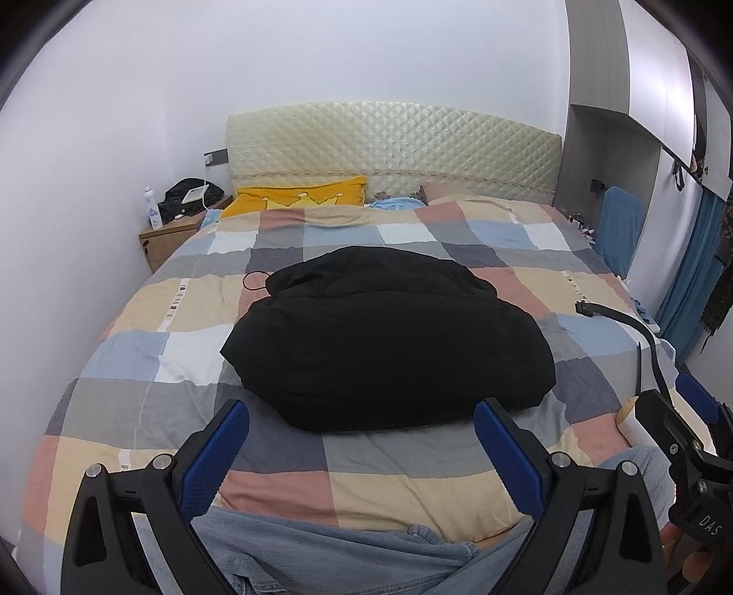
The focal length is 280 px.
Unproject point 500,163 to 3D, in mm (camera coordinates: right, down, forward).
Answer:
(693, -790, 1148)

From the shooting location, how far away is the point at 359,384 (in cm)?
35.9

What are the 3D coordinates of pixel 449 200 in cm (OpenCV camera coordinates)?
(37.1, -50.9, 109.5)

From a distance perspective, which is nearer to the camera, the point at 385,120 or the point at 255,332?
the point at 255,332

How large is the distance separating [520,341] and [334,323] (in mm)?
297

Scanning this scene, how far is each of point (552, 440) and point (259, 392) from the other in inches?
18.69

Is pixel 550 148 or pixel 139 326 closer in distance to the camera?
pixel 139 326

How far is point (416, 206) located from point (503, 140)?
2.006 feet

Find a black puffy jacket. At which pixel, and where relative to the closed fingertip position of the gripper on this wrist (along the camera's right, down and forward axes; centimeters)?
[384,338], offset (2.8, -1.0, 23.7)

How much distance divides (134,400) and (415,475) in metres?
0.543

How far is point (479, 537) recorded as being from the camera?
0.283 m

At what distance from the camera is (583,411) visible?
399mm

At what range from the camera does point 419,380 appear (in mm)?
366

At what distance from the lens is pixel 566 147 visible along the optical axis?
41.03 inches

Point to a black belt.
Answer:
(653, 352)

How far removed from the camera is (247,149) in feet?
3.741

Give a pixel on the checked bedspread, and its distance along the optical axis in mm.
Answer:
(137, 320), 601 mm

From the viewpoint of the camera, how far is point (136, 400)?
1.361 ft

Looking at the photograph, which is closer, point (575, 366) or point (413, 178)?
point (575, 366)

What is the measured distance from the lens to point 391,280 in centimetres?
43.6
